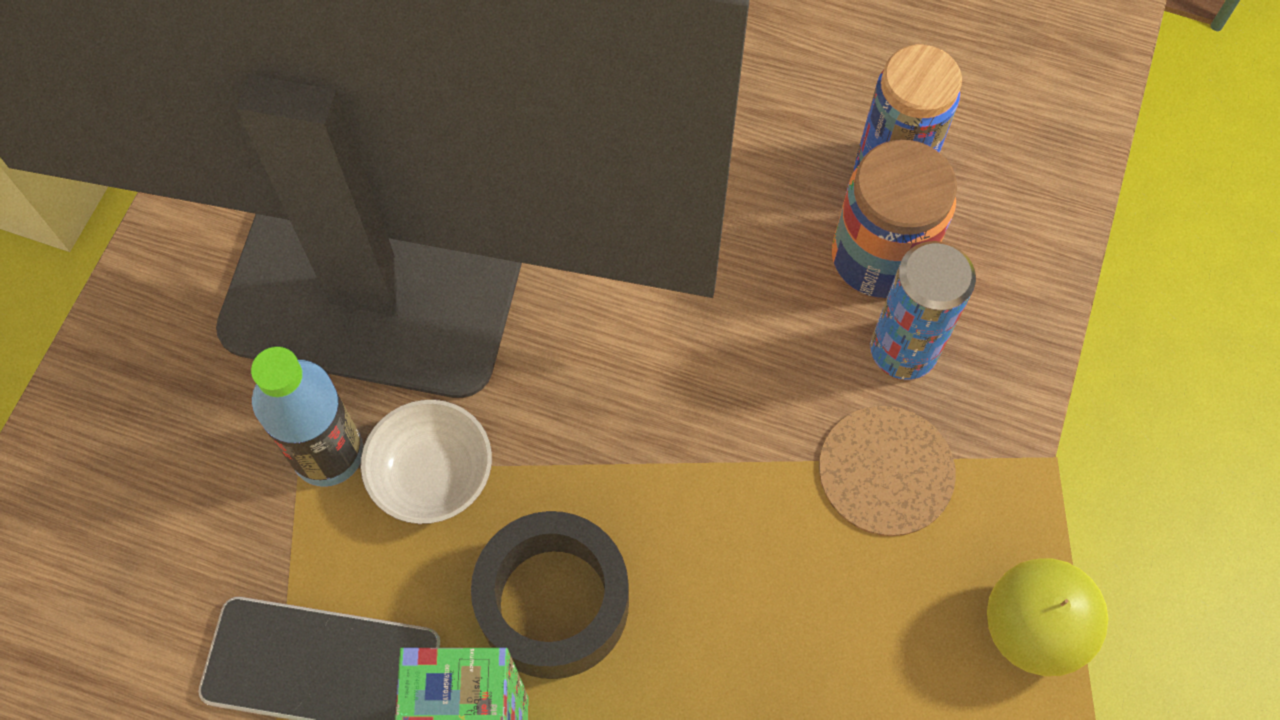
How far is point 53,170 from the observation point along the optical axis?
1006mm

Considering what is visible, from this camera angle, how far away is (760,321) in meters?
1.07

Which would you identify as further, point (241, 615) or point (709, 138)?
point (241, 615)

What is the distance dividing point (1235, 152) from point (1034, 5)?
38.34 inches

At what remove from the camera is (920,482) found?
1.01m

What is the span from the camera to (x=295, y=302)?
3.486 ft

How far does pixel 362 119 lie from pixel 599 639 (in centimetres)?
37.7

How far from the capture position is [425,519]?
0.97 metres

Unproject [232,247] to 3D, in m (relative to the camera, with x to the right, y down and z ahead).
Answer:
(-0.328, -0.091, 1.093)

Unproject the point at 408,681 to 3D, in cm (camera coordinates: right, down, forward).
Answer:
(-13.4, 18.6, 78.5)

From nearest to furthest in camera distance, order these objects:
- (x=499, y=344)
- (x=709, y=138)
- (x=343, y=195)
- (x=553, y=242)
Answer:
1. (x=709, y=138)
2. (x=343, y=195)
3. (x=553, y=242)
4. (x=499, y=344)

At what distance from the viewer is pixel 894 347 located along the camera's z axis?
3.293 feet

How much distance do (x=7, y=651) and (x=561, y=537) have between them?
0.40 metres

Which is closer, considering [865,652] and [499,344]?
[865,652]

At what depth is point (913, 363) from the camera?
101.5cm

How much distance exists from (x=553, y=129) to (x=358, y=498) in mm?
348

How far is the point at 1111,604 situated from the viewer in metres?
1.74

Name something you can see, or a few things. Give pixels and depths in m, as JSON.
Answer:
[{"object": "bottle", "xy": [305, 417], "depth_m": 0.904}]
